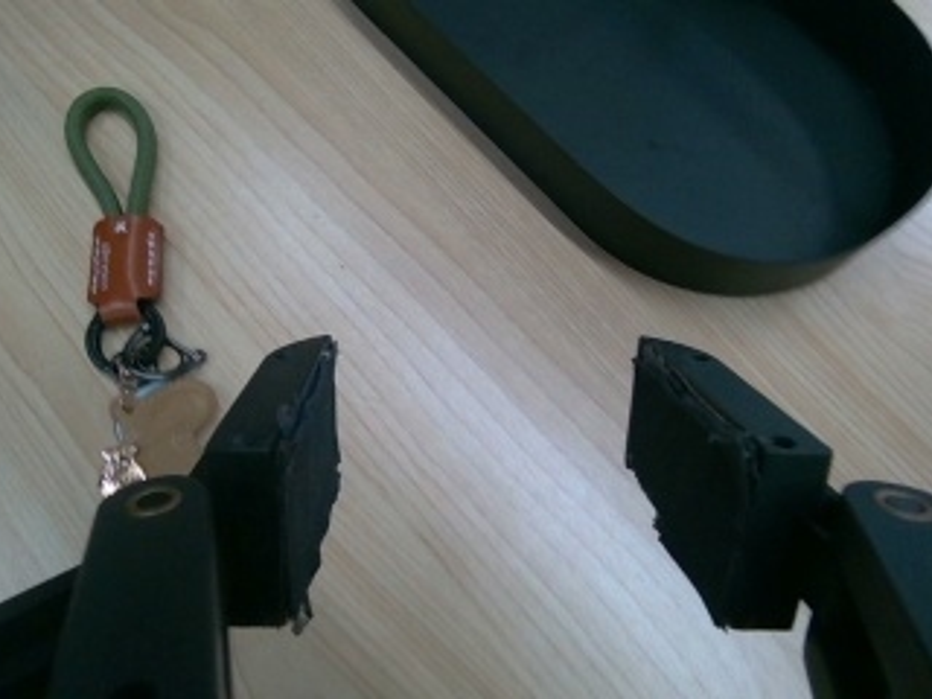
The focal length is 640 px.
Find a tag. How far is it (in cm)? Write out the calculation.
Location: (129, 237)
Endpoints: (91, 270), (161, 270)
Size in pixels = 161 - 91 = 70 px
Physical size: about 2.4 cm
Distance = focal length * physical size / size in pixels = 640 * 2.4 / 70 = 21.9 cm
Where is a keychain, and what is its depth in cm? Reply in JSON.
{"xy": [161, 409], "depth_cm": 21.1}
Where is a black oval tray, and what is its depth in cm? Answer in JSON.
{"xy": [723, 126], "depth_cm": 26.2}
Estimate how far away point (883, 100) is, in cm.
26.1
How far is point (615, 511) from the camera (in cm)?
21.0
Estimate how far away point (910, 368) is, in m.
0.231
